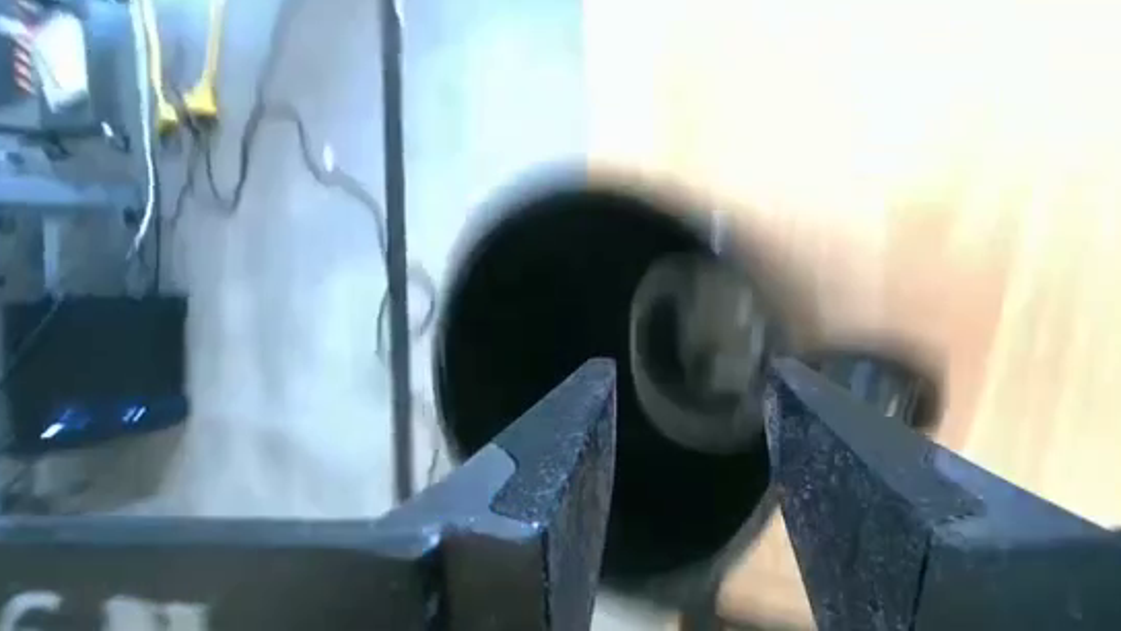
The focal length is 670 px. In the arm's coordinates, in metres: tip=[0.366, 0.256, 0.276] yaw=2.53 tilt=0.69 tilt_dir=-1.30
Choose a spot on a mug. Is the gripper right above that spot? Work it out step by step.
Mug: pixel (549, 363)
Going straight down, the gripper lands at: (869, 348)
Error right in the image ~ -0.092 m
Error up in the image ~ -0.006 m
Image right, in the arm's axes = (cos(yaw), sin(yaw)) = (cos(2.53), sin(2.53)) = (-0.819, 0.574)
Image up, in the arm's axes = (-sin(yaw), cos(yaw)) = (-0.574, -0.819)
Move = error right * image right + error up * image up = -0.092 * (-0.819, 0.574) + (-0.006) * (-0.574, -0.819) = (0.079, -0.048) m
New position = tip + move = (0.366, 0.256) + (0.079, -0.048) = (0.445, 0.208) m
Length of the move = sqrt(0.079**2 + (-0.048)**2) = 0.092 m
Lined up (within 0.02 m)? 0.092 >= 0.02, so no
